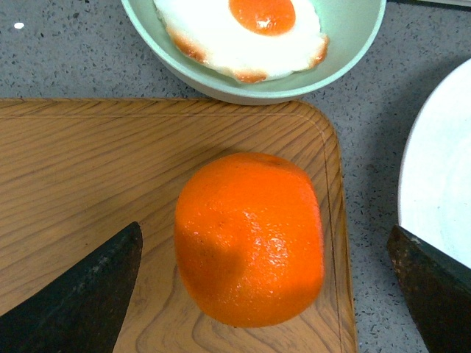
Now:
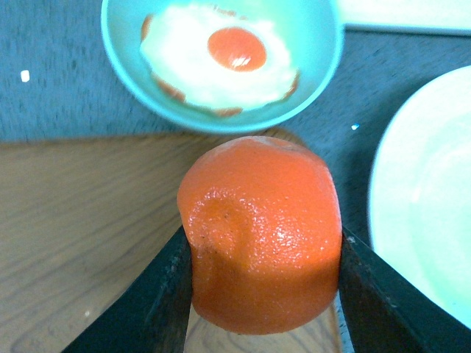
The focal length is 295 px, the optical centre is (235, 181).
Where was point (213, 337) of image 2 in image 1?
hidden
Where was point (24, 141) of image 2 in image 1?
[18, 99]
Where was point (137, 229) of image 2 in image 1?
[144, 204]
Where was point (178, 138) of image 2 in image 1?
[192, 105]
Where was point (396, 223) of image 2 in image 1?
[425, 210]
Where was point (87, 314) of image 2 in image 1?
hidden
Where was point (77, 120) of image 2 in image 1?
[79, 80]
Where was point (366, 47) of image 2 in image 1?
[397, 19]
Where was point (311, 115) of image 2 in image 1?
[336, 90]
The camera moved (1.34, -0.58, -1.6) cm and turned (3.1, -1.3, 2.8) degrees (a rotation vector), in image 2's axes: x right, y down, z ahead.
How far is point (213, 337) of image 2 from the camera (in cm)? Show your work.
In image 1: hidden, so can't triangulate
Estimated depth ≈ 16.5 cm
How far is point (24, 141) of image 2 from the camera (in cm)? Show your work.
In image 1: (18, 99)
Lens distortion: small
Corrected for the turn = (18, 99) rotated by (-3.1, 1.3, -2.8) degrees = (27, 127)
Disparity in y = 127 - 141 = -14 px
Pixels from centre = 127 - 181 = -54 px
Depth = (focal length * move down - pixels from centre * move ahead) / disparity = (295 * (-0.58) - (-54) * (-1.6)) / (-14) = (-171.1 - 86.4) / (-14) = -257.5 / (-14) = 18.4 cm
